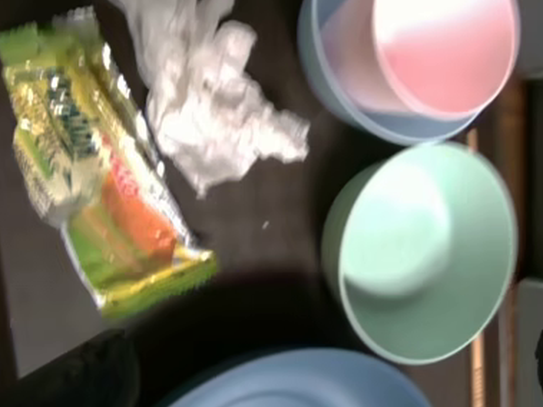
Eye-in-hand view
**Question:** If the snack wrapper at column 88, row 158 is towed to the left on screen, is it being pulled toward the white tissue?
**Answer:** no

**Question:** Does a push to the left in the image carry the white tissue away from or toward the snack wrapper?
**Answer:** toward

